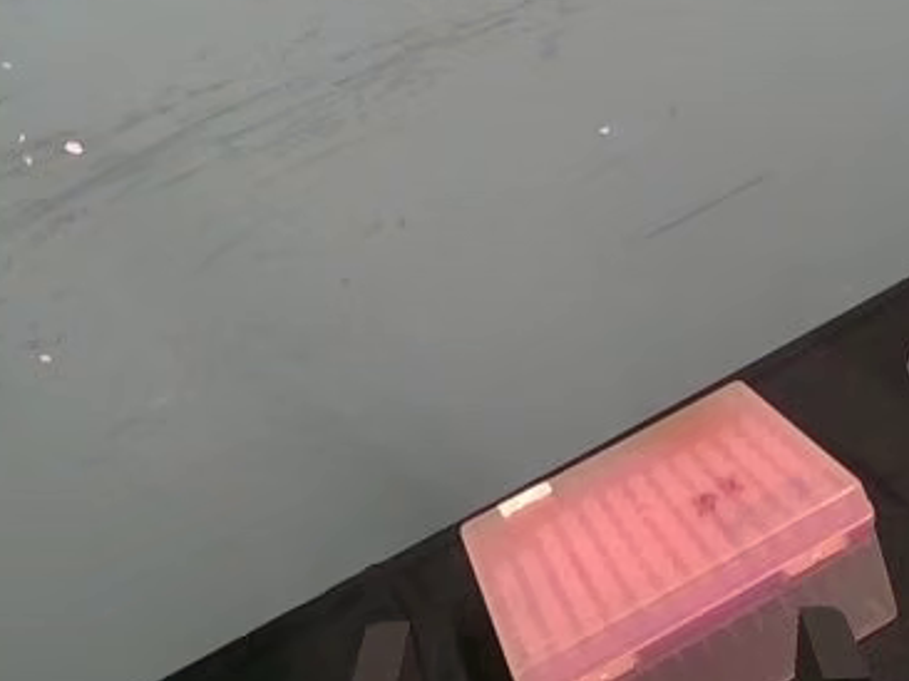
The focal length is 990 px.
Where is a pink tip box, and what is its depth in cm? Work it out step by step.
Location: (674, 562)
Opposite edges: (510, 669), (858, 482)
Size in the image = √((858 - 510)² + (669 - 482)²) = 395 px
Actual size ≈ 11.5 cm
Depth = focal length × actual size / size in the image = 990 × 11.5 / 395 = 28.8 cm
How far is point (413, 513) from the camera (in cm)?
71.0
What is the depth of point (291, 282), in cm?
63.4
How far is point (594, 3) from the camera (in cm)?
63.9
